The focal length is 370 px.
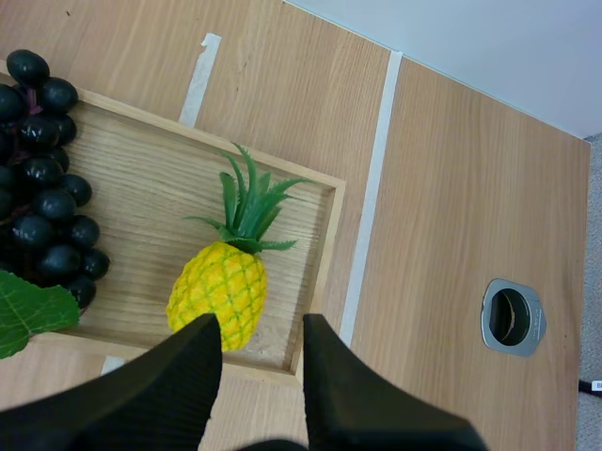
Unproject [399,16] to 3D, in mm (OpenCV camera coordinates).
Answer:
(83, -185, 314)

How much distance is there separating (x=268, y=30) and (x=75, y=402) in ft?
1.061

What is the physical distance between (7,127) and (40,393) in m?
0.165

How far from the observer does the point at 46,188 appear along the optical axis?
20.6 centimetres

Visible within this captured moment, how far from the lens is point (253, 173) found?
22.5 centimetres

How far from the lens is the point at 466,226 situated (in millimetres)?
354

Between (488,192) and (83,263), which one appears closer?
(83,263)

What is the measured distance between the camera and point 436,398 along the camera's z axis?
32.0 cm

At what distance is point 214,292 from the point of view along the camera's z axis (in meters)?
0.209

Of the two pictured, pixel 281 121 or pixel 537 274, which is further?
pixel 537 274

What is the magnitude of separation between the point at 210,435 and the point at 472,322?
248 mm

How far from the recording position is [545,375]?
362 mm

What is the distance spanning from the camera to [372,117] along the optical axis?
0.336m

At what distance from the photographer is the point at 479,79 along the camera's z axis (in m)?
0.366

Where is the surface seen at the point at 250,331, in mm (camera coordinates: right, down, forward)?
(-32, 63, 224)

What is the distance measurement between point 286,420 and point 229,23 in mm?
325

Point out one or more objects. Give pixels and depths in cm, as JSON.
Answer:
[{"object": "shallow wooden tray", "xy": [142, 169], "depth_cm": 25.9}]

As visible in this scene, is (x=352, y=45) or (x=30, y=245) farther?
(x=352, y=45)
